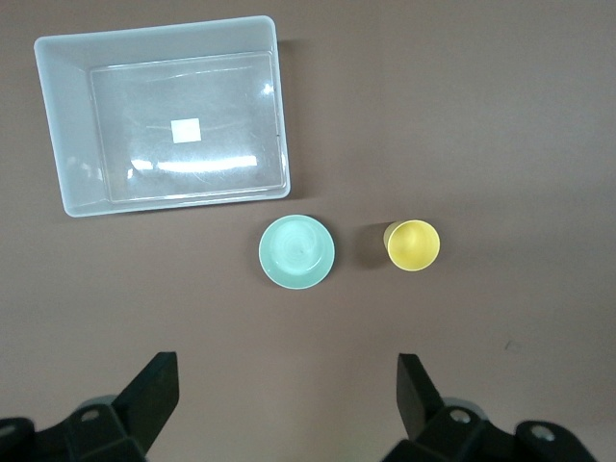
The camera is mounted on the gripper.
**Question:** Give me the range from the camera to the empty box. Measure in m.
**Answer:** Maybe 0.515 meters.

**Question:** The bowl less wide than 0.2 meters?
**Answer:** Yes.

